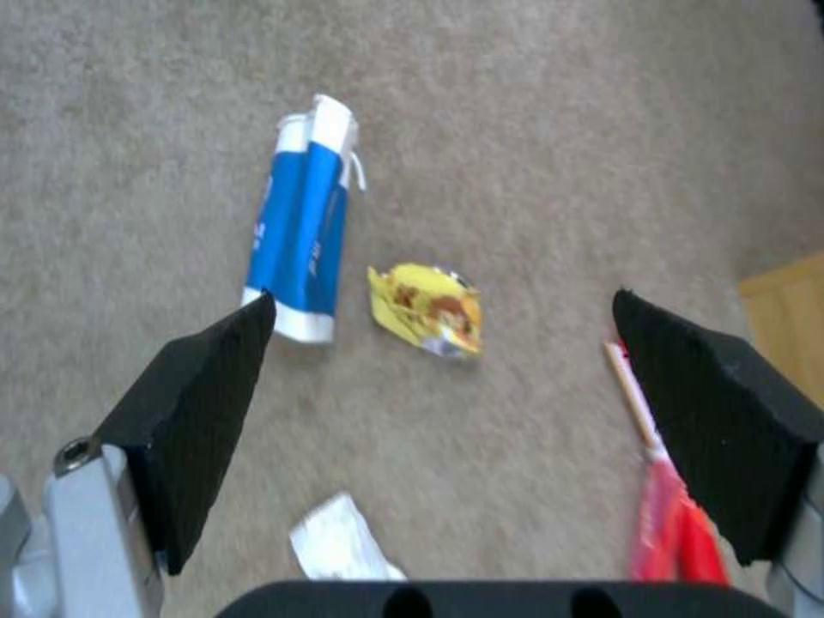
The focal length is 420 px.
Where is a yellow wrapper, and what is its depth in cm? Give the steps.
Pixel: (427, 305)
Endpoints: (372, 310), (480, 310)
Size in pixels = 480 - 372 = 108 px
Real size: about 9.3 cm
Distance = focal length * real size / size in pixels = 420 * 9.3 / 108 = 36.2 cm
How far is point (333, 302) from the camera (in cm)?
31.2
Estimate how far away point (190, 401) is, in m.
0.079
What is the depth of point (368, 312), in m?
0.342
